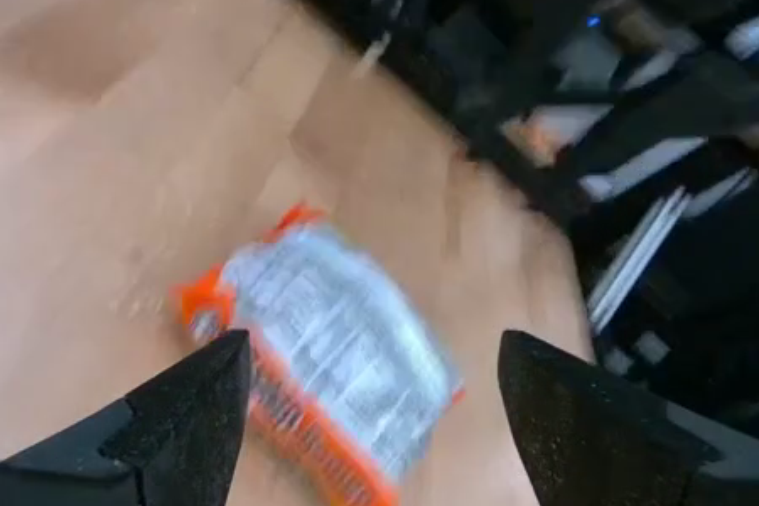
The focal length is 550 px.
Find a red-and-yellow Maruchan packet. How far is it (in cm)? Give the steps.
Pixel: (356, 385)
Opposite edges: (245, 247), (407, 469)
Span in the image = √((407 − 245)² + (469 − 247)²) = 275 px
True span ≈ 11.4 cm
Distance from the camera = focal length × true span ÷ span in the image = 550 × 11.4 ÷ 275 = 22.8 cm
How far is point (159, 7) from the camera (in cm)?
35.1
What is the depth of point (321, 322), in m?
0.231
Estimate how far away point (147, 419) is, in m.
0.068
